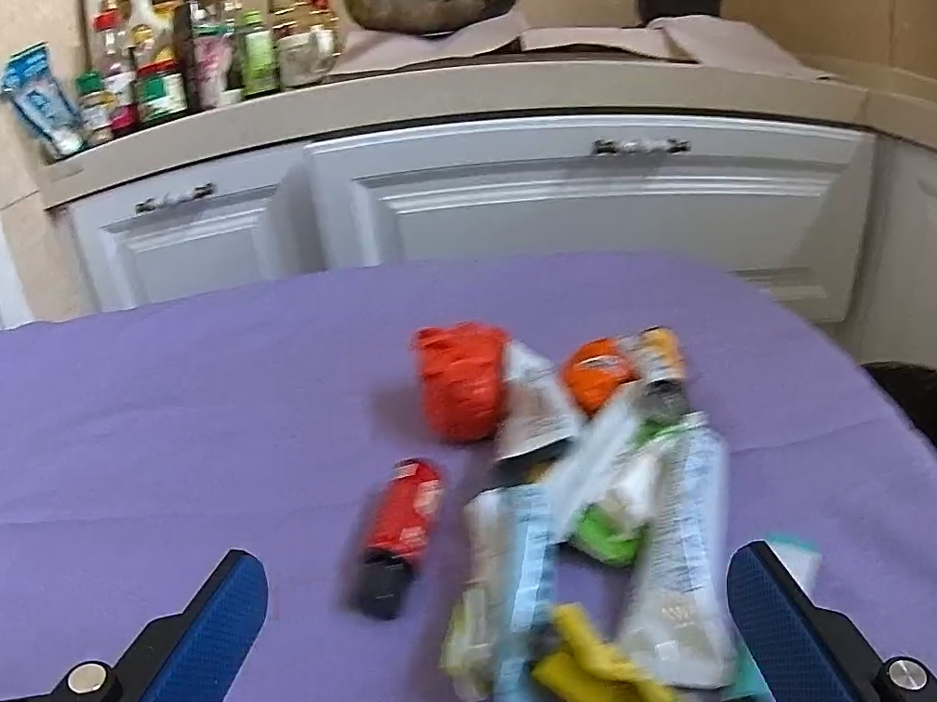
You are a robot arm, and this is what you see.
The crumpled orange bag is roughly 0.042 m across.
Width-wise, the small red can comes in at 0.025 m.
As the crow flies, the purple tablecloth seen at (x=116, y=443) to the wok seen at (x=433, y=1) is 0.737 m.
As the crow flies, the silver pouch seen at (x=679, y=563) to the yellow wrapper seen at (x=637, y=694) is 0.053 m.
